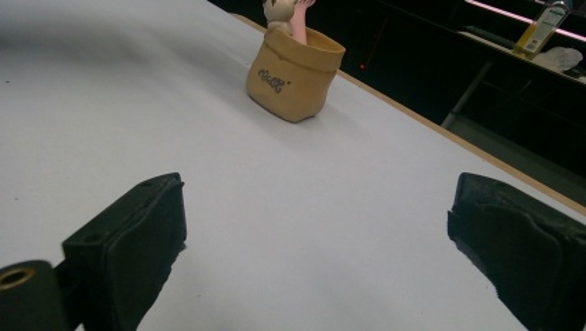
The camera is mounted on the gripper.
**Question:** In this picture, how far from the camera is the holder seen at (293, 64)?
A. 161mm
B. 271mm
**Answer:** B

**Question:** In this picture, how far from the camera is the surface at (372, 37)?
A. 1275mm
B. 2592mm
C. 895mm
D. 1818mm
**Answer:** D

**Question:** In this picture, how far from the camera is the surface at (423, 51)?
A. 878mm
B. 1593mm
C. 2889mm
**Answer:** B

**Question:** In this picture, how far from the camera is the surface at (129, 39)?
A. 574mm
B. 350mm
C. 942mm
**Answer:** B

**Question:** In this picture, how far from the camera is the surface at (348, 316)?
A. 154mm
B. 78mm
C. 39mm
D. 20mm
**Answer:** A

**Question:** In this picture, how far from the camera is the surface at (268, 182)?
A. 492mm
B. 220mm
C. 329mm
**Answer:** B

